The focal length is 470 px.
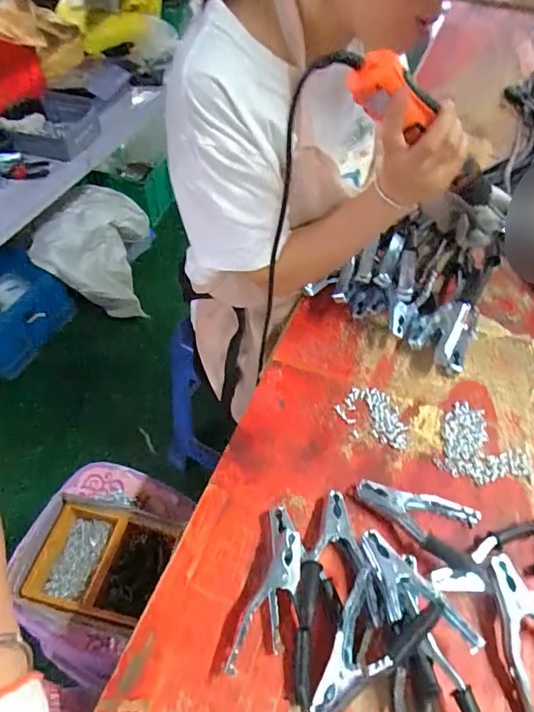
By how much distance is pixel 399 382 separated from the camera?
654 millimetres

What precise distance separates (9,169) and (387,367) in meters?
1.25

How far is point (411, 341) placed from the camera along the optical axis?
0.66 metres

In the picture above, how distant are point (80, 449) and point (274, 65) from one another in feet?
4.47

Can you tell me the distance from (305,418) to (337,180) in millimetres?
306

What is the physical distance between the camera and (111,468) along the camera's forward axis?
88.8cm

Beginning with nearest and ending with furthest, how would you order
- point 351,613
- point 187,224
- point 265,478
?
point 351,613 < point 265,478 < point 187,224

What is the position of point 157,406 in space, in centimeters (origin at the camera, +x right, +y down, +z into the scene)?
(-37.5, 17.4, 161.1)

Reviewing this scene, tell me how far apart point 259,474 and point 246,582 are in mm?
119

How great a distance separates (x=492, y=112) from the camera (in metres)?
1.07

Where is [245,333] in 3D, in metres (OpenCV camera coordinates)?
(-0.035, -0.037, 0.773)

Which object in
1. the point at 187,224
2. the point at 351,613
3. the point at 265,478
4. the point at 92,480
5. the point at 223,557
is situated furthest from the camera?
the point at 92,480

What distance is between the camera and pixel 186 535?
1.730ft

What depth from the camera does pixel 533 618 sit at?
0.46 meters

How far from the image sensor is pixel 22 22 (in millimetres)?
1699

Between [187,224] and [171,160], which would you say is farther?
[187,224]

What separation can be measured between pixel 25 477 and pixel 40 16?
1.62 metres

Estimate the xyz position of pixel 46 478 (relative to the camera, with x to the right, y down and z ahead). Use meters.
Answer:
(-0.693, 0.384, 1.471)

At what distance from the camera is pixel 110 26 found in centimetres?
167.3

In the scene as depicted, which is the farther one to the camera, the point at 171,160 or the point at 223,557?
the point at 171,160

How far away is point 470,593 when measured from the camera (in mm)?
488

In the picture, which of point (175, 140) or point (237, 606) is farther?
point (175, 140)

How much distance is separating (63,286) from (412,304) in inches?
53.96
